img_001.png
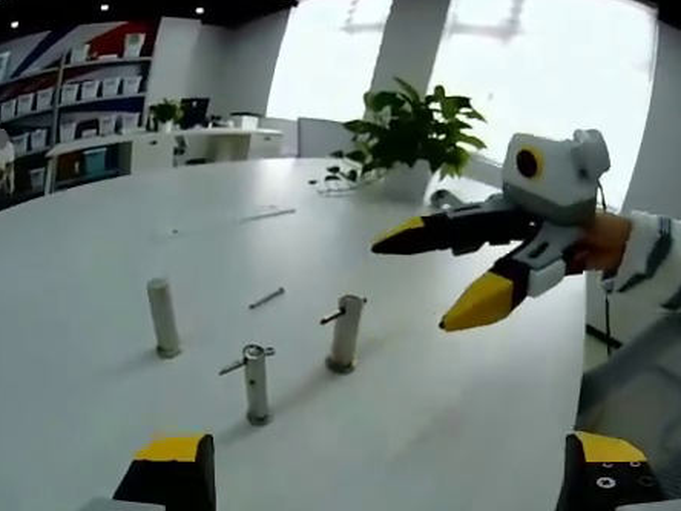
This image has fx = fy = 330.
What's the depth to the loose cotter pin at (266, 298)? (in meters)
0.347 metres
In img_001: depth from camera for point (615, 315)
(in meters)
1.706 metres
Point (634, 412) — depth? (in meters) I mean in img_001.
0.187 metres
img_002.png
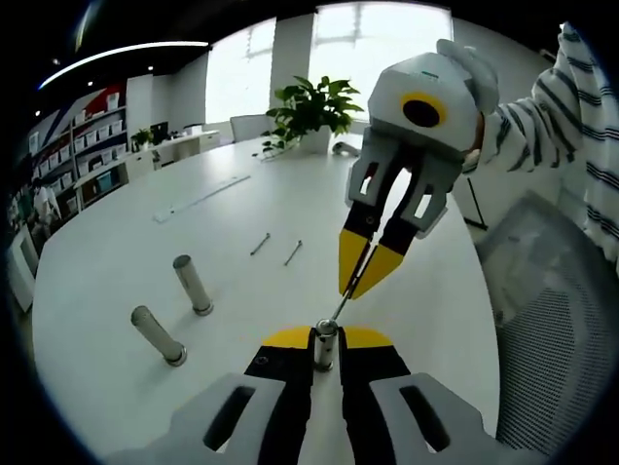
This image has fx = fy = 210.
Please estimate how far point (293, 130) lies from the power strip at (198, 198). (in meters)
0.504 metres
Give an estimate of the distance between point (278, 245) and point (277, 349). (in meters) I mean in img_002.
0.216 metres
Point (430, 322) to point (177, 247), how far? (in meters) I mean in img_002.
0.361 metres
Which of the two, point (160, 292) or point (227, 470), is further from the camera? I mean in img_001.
point (160, 292)
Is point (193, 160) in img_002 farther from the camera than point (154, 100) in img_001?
no
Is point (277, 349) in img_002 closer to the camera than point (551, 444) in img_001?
yes
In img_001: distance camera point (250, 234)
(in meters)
0.516 metres
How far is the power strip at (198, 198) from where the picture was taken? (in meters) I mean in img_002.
0.435 metres
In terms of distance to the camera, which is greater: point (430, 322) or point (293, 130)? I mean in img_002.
point (293, 130)
